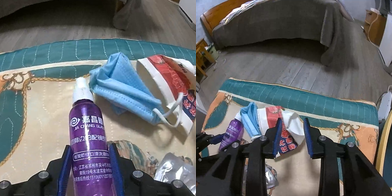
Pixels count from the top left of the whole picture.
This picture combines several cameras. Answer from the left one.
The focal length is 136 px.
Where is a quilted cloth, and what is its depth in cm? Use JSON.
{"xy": [3, 111], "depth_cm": 14.7}
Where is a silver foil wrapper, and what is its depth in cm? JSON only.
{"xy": [177, 170], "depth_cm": 11.7}
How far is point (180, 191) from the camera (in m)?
0.055
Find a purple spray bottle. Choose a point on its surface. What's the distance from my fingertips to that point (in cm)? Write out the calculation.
Where the fingertips would meet: at (91, 150), depth: about 13.1 cm
Purple spray bottle: at (91, 152), depth: about 9.9 cm
Ahead = object depth - fingertip depth = 9.9 - 13.1 = -3.2 cm
Right of the fingertips: about 0.0 cm
Down from the fingertips: about -0.7 cm
Distance = sqrt(ahead^2 + right^2 + down^2) = sqrt((-3.2)^2 + 0.0^2 + (-0.7)^2) = 3.3 cm
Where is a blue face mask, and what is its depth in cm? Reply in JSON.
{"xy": [124, 95], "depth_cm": 12.8}
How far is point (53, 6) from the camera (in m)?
0.648
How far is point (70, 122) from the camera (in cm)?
11.9
